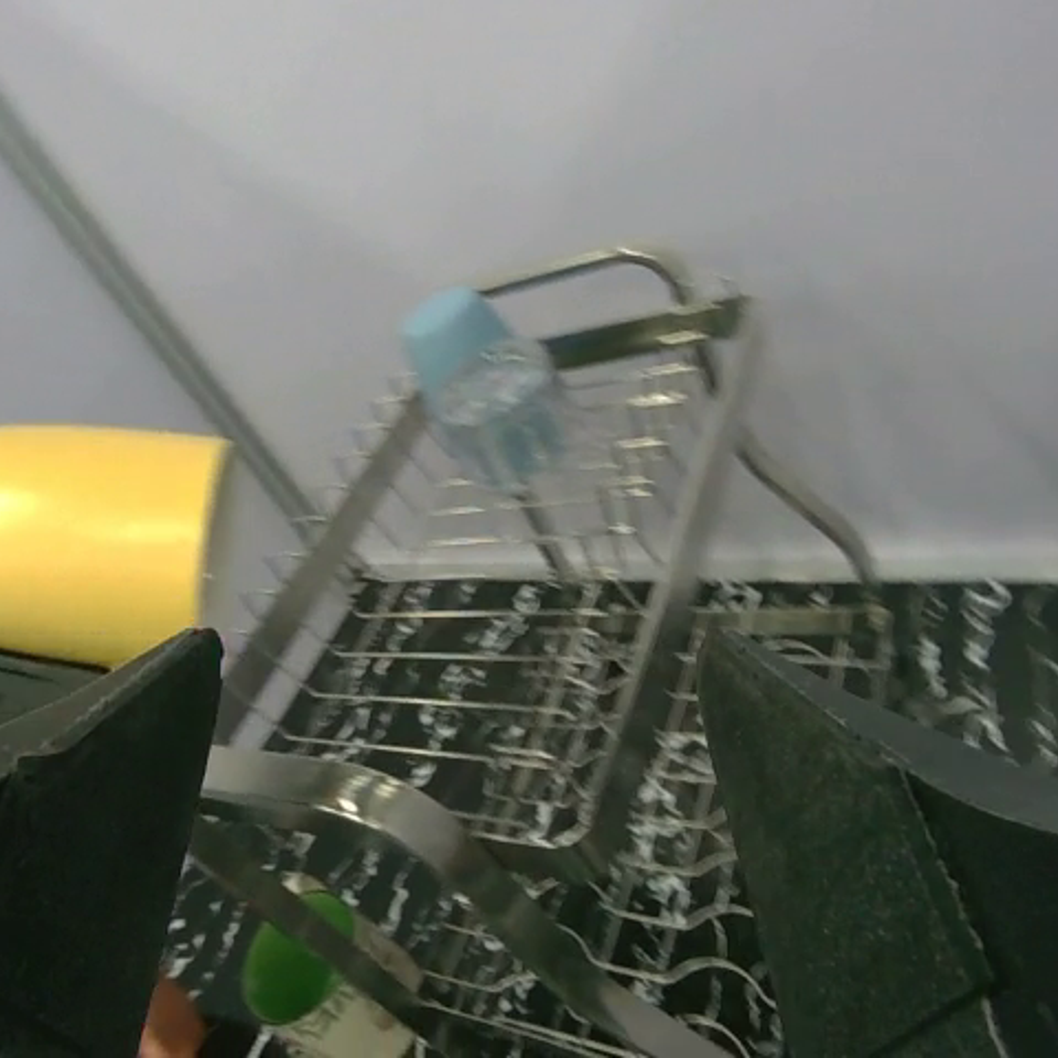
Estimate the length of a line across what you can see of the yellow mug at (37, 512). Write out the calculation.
True size ≈ 6.8 cm
Opposite edges: (23, 650), (47, 427)
Size in pixels = √((47 - 23)² + (650 - 427)²) = 224 px
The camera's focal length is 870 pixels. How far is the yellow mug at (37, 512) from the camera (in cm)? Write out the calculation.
Distance from the camera = focal length · true size / size in pixels = 870 · 6.8 / 224 = 26.4 cm
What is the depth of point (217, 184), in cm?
80.3
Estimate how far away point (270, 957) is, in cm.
66.7
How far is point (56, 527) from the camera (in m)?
0.245
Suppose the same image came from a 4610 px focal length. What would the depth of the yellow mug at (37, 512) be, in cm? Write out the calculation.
Distance from the camera = focal length · true size / size in pixels = 4610 · 6.8 / 224 = 139.9 cm
